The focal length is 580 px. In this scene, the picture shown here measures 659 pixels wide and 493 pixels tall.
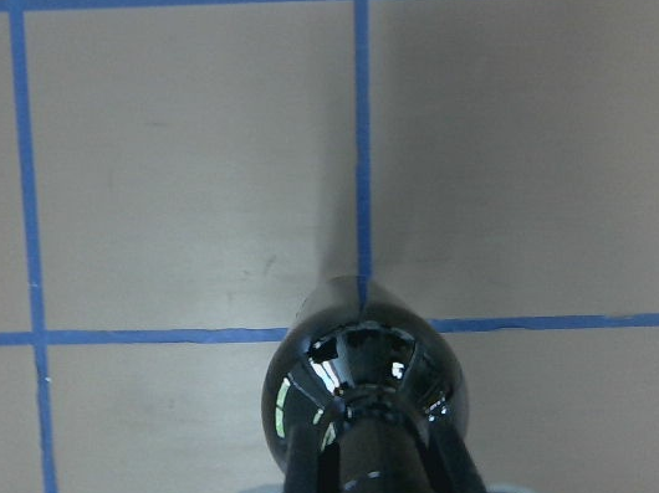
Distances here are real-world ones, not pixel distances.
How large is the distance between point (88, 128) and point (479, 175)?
280 mm

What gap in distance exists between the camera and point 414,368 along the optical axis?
0.192m

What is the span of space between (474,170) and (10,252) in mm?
340

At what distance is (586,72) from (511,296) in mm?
167

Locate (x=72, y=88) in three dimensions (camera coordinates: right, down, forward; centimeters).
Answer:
(-18.0, -11.1, 40.6)

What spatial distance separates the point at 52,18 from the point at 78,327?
0.220m

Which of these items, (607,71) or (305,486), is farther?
(607,71)

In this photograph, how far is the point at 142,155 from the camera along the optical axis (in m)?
0.411

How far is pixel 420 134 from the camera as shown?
1.348 feet

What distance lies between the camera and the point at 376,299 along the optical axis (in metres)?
0.226

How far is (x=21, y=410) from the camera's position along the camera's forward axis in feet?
1.411

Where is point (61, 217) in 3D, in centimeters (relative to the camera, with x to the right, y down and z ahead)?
(-19.3, -2.1, 41.5)

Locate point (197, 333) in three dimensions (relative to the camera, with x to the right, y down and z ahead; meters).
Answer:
(-0.098, 0.064, 0.425)

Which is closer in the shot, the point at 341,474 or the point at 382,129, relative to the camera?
the point at 341,474

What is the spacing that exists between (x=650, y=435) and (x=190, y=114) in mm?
416

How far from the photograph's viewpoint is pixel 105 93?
1.335 ft

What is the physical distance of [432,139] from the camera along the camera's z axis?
41.1cm

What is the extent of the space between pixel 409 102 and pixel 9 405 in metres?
0.370

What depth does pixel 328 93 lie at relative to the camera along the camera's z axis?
408 millimetres

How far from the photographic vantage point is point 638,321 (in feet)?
1.396
